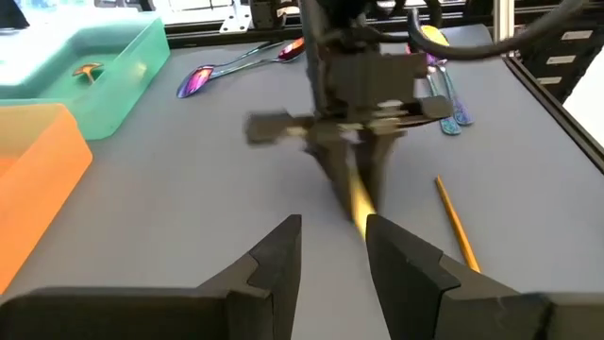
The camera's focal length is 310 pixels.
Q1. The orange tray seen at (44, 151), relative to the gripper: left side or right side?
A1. left

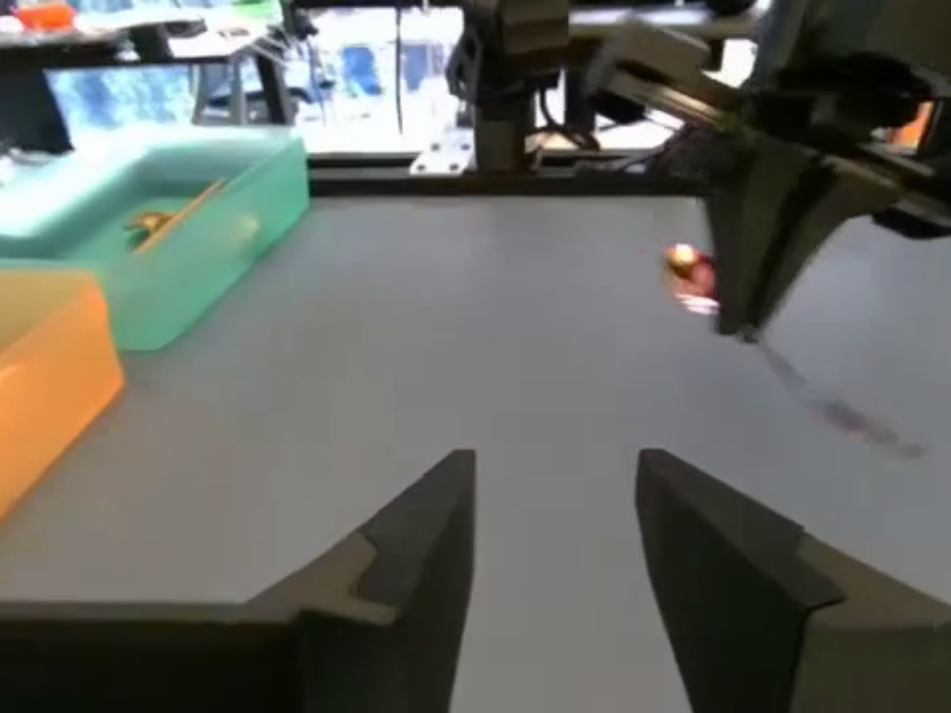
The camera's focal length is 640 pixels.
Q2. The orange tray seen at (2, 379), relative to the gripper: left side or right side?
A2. left

